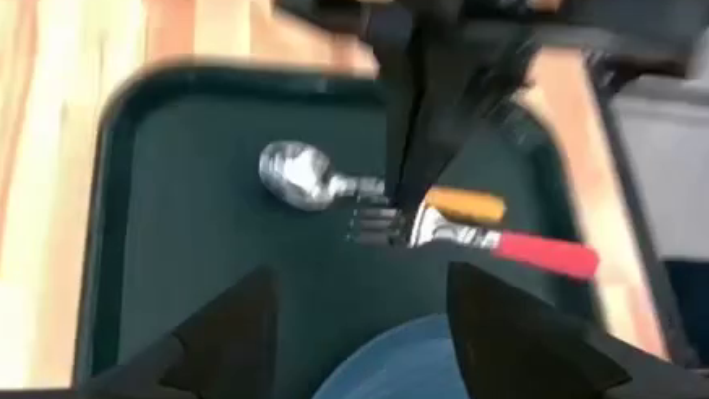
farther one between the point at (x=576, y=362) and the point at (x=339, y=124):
point at (x=339, y=124)
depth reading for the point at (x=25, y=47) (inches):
14
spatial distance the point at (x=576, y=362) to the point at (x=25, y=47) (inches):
16
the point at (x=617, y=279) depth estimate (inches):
17
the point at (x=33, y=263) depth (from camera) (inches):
12
